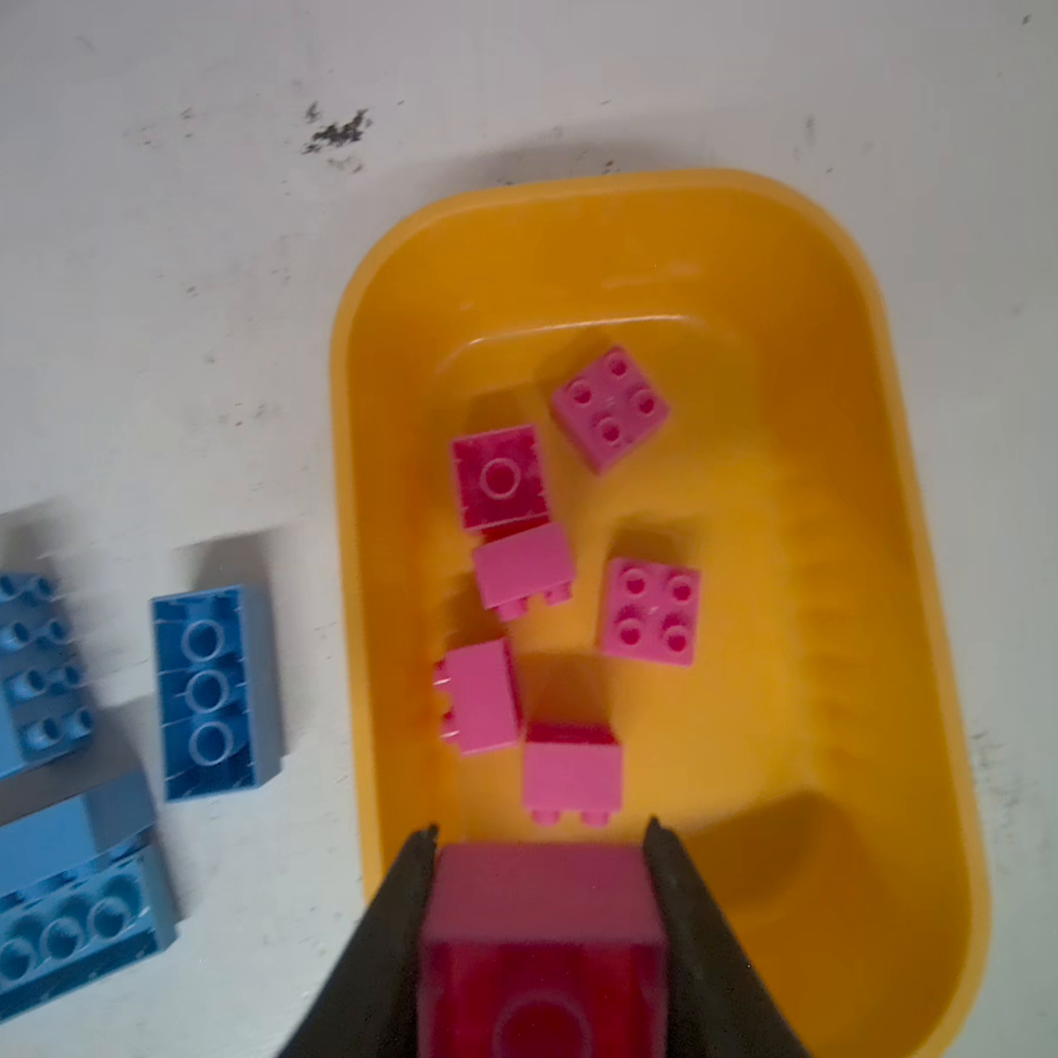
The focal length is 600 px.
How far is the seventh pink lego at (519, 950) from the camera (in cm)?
6.7
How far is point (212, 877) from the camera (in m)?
0.21
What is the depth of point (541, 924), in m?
0.07
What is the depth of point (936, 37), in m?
0.26
